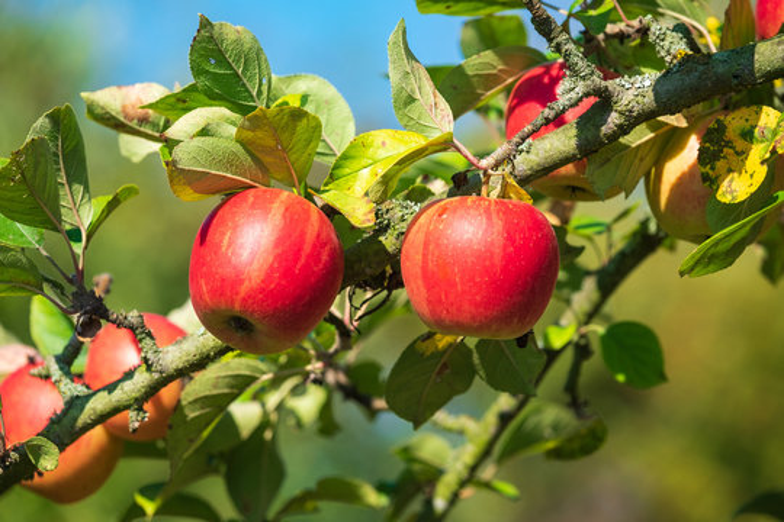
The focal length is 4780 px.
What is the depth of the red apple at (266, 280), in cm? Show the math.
Edges: (266, 187), (266, 354)
Physical size: about 7.6 cm
Size in the image = 354 - 187 = 167 px
Distance from the camera = focal length * physical size / size in the image = 4780 * 7.6 / 167 = 217.5 cm
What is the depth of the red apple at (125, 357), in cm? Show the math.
Edges: (144, 313), (144, 441)
Physical size: about 6.4 cm
Size in the image = 441 - 313 = 128 px
Distance from the camera = focal length * physical size / size in the image = 4780 * 6.4 / 128 = 239.0 cm
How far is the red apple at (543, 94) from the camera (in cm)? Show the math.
Edges: (561, 60), (561, 199)
Physical size: about 6.7 cm
Size in the image = 199 - 60 = 139 px
Distance from the camera = focal length * physical size / size in the image = 4780 * 6.7 / 139 = 230.4 cm
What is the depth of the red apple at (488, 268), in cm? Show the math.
Edges: (400, 267), (559, 267)
Physical size: about 7.2 cm
Size in the image = 559 - 400 = 159 px
Distance from the camera = focal length * physical size / size in the image = 4780 * 7.2 / 159 = 216.5 cm
